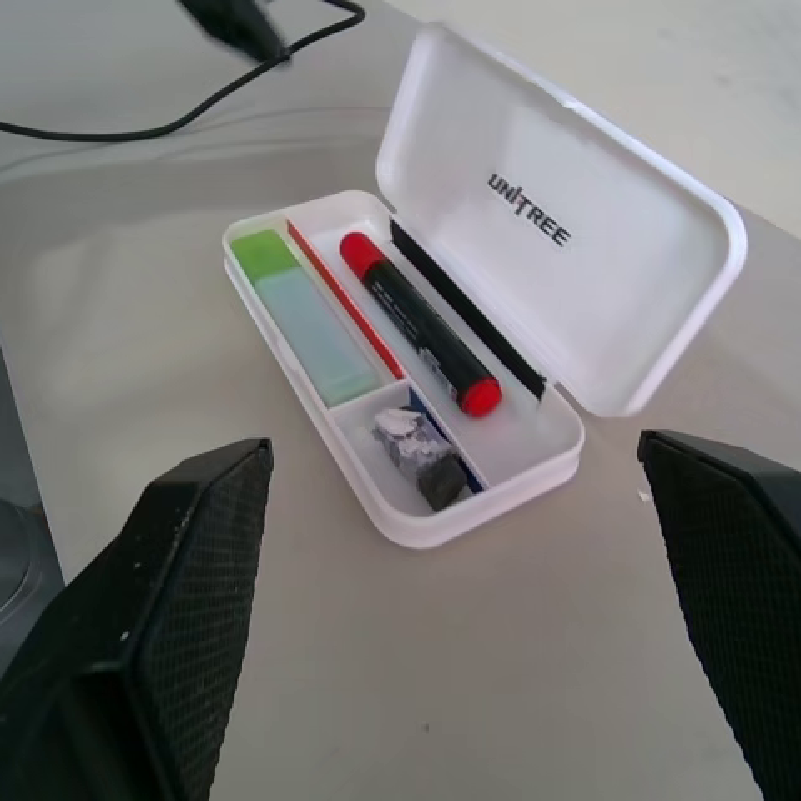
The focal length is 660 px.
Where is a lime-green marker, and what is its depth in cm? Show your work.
Location: (339, 367)
Opposite edges: (281, 329), (326, 301)
Span in the image = √((326 − 281)² + (329 − 301)²) = 53 px
True span ≈ 2.4 cm
Distance from the camera = focal length × true span ÷ span in the image = 660 × 2.4 ÷ 53 = 29.9 cm
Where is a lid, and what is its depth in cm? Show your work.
Location: (584, 242)
Opposite edges: (477, 302), (603, 119)
Span in the image = √((603 − 477)² + (302 − 119)²) = 222 px
True span ≈ 9.2 cm
Distance from the camera = focal length × true span ÷ span in the image = 660 × 9.2 ÷ 222 = 27.4 cm
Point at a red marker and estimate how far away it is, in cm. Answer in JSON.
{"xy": [466, 376], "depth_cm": 26.3}
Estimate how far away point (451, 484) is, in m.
0.240
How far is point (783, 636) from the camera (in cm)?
6.7
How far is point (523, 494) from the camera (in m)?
0.240
